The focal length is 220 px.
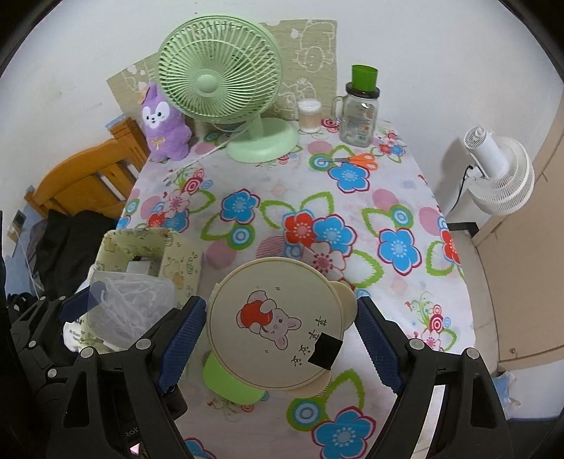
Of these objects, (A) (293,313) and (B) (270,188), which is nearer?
(A) (293,313)

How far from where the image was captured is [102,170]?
550 mm

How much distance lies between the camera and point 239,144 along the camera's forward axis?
459 millimetres

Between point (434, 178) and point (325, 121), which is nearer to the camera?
point (325, 121)

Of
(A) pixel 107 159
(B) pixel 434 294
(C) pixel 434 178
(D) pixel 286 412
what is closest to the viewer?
(D) pixel 286 412

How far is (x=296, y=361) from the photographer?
0.329 feet

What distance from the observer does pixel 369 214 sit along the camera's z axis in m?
0.354

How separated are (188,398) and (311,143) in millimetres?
553

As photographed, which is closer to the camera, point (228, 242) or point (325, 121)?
point (228, 242)

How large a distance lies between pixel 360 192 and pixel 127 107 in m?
0.661

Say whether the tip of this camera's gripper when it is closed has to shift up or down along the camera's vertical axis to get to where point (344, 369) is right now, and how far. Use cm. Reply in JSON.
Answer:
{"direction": "down", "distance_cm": 13.2}

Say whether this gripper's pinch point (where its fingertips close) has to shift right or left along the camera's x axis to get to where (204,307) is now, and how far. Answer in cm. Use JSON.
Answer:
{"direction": "left", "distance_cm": 4.4}

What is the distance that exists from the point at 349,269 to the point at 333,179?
185 millimetres

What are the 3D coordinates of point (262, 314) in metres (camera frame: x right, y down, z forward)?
(-0.009, 0.038, 0.109)

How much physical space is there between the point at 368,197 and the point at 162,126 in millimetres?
490

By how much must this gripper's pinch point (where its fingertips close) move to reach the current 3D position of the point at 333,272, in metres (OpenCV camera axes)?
(0.077, 0.009, 0.181)

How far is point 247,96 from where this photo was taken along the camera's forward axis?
0.278m

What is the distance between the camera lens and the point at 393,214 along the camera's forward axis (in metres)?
0.349

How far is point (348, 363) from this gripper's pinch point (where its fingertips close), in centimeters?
19.4

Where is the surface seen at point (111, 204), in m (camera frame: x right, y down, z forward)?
(-0.739, -0.164, 0.730)

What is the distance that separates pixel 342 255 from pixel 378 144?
31.2 cm

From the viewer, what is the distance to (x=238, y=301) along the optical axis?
0.366ft

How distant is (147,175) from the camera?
49.0 centimetres

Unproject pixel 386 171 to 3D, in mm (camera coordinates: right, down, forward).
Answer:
(223, -147, 400)

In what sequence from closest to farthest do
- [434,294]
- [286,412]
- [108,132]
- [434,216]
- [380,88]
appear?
[286,412], [434,294], [434,216], [380,88], [108,132]

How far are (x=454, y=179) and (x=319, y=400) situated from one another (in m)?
0.956

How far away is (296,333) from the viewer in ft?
0.345
